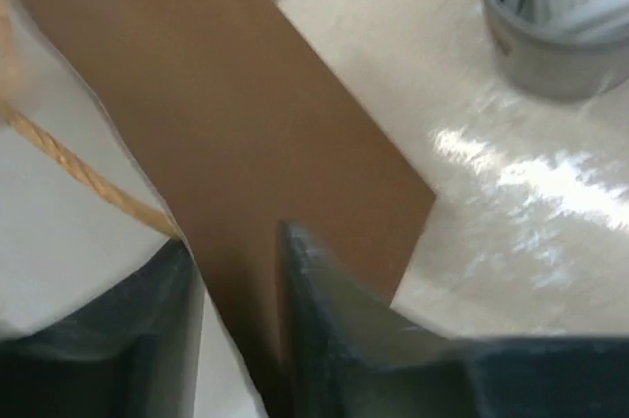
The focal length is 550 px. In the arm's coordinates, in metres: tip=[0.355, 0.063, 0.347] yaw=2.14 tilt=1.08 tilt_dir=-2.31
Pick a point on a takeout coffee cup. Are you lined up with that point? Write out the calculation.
Takeout coffee cup: at (537, 60)
Spot straight below the gripper: (418, 242)
Offset right in the image ~ 0.089 m
Offset up in the image ~ 0.106 m
Image right, in the arm's axes = (cos(yaw), sin(yaw)) = (cos(2.14), sin(2.14)) = (-0.539, 0.842)
Image up, in the arm's axes = (-sin(yaw), cos(yaw)) = (-0.842, -0.539)
Move = offset right * image right + offset up * image up = 0.089 * (-0.539, 0.842) + 0.106 * (-0.842, -0.539) = (-0.137, 0.018) m
Goal = tip + move = (0.355, 0.063) + (-0.137, 0.018) = (0.218, 0.081) m
Length of the move = sqrt((-0.137)**2 + 0.018**2) = 0.138 m
Lined up (within 0.02 m)? 0.138 >= 0.02, so no
